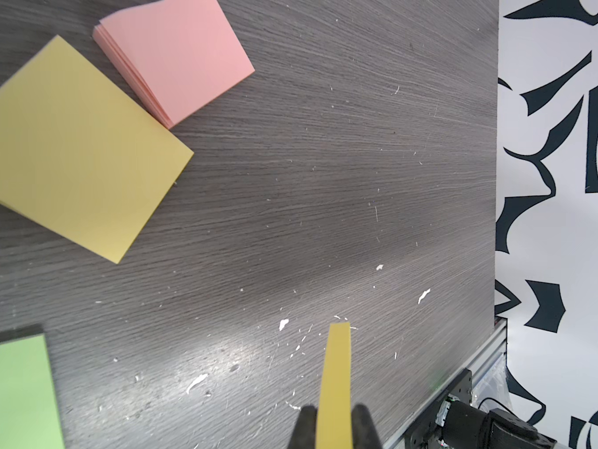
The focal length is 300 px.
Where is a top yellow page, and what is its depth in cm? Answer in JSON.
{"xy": [59, 148], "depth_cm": 14.1}
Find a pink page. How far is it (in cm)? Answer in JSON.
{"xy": [176, 41], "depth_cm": 16.8}
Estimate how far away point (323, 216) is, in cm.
27.3
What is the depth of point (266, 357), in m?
0.242
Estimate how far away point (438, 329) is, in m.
0.450
